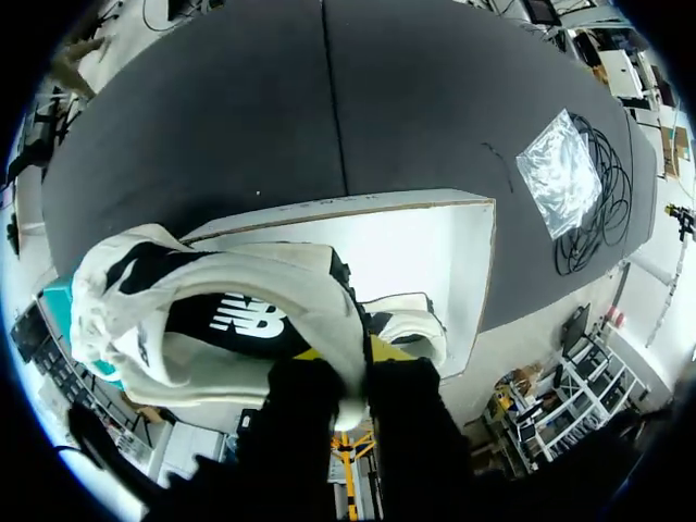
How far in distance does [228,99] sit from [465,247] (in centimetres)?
41.1

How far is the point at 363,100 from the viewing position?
263 mm

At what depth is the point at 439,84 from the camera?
255 mm

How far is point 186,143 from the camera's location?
25.3 cm

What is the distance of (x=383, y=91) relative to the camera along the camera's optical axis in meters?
0.259

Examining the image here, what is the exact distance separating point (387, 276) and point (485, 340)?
1.765 m

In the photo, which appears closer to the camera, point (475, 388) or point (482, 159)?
point (482, 159)

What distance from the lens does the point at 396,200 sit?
246 millimetres

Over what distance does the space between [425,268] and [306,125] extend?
280 mm

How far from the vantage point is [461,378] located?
5.716 feet

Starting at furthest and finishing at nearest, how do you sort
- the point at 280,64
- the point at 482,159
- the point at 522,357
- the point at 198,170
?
the point at 522,357, the point at 482,159, the point at 198,170, the point at 280,64

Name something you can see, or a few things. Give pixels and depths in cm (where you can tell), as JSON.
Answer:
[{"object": "sneaker", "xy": [206, 315]}, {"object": "white shoebox", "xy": [413, 249], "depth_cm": 34.4}]

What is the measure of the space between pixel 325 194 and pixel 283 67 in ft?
0.674

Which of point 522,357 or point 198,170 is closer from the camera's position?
point 198,170

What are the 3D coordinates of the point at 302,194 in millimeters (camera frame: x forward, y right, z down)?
(305, -68, -86)

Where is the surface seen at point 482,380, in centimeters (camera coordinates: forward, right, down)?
(182.2, 133.6, 127.3)

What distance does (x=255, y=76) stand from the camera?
0.759ft

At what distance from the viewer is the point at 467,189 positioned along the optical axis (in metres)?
0.319
